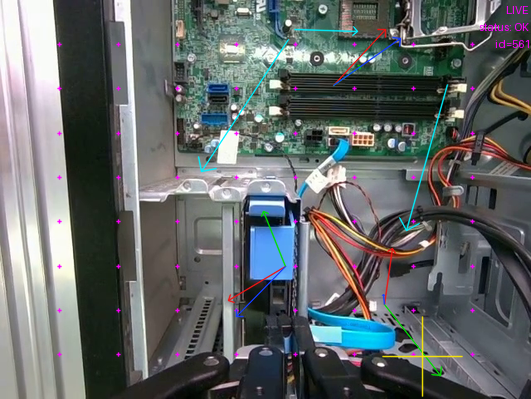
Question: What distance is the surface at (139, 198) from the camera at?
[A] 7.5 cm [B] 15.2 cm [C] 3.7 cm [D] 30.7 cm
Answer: [B]

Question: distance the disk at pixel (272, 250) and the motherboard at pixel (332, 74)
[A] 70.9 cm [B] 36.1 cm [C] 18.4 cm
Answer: [C]

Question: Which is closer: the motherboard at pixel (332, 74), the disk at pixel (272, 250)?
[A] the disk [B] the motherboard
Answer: [A]

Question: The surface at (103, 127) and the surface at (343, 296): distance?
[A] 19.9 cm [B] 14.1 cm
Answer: [A]

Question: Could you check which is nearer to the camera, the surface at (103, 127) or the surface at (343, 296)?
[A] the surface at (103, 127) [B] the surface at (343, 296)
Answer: [A]

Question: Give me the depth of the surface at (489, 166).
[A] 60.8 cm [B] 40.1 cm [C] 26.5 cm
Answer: [C]

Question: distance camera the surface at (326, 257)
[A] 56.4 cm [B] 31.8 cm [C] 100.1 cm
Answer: [B]

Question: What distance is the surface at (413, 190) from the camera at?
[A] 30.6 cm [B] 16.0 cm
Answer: [A]

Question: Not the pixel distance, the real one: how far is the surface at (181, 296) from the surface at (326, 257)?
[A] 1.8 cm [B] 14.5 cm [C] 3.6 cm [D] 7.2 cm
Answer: [B]

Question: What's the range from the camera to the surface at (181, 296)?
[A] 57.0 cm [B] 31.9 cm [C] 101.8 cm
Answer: [B]

